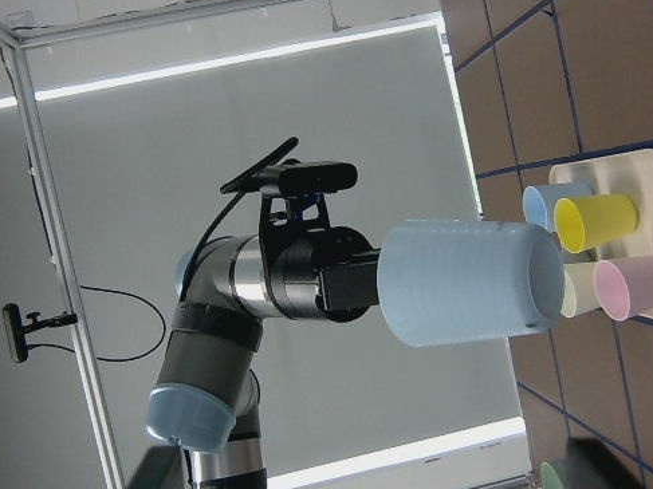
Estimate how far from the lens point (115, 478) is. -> around 1375mm
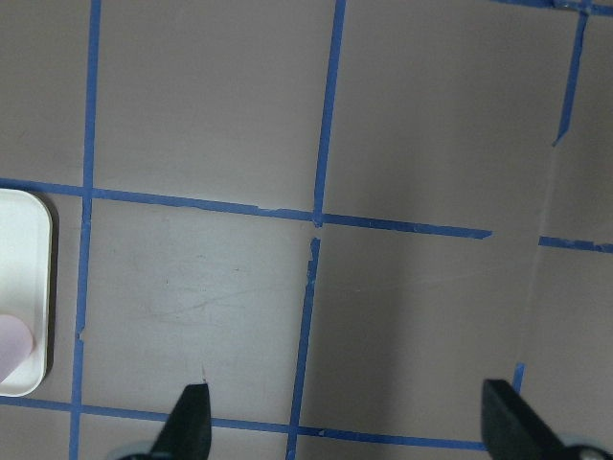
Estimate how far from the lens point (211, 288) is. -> around 476mm
